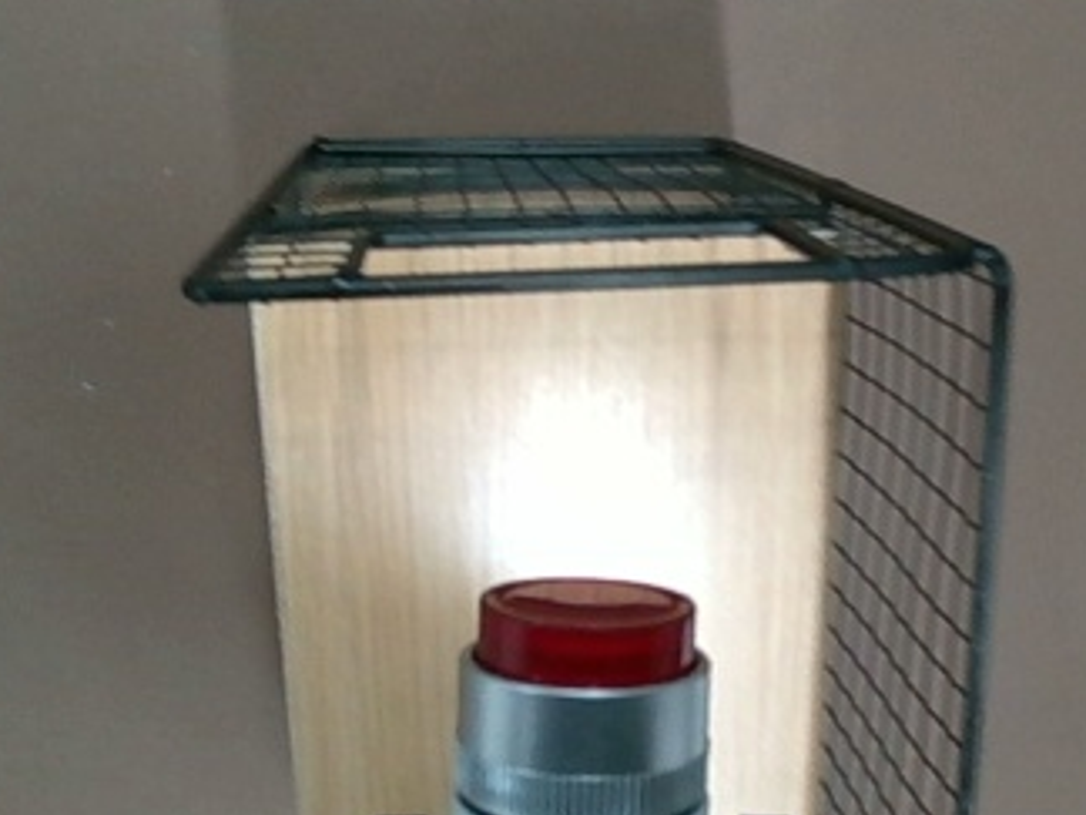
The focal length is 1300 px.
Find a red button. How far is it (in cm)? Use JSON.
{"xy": [551, 632], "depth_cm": 13.5}
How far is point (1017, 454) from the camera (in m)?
0.55
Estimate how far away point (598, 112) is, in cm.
47.6
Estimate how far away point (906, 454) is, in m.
0.32
